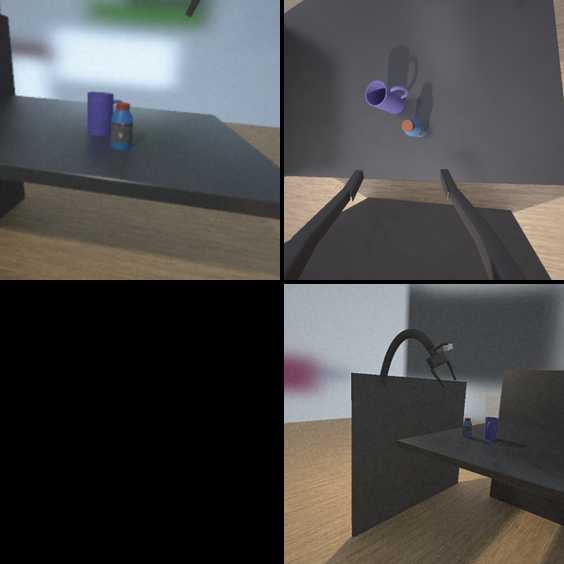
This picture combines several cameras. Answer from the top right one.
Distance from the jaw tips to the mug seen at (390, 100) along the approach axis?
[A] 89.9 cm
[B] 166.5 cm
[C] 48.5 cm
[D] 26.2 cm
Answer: [D]
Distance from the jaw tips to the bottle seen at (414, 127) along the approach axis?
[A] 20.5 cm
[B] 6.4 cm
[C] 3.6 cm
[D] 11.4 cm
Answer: [A]
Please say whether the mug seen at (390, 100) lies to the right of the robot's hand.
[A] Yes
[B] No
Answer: [B]
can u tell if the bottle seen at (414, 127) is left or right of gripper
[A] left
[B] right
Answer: [B]
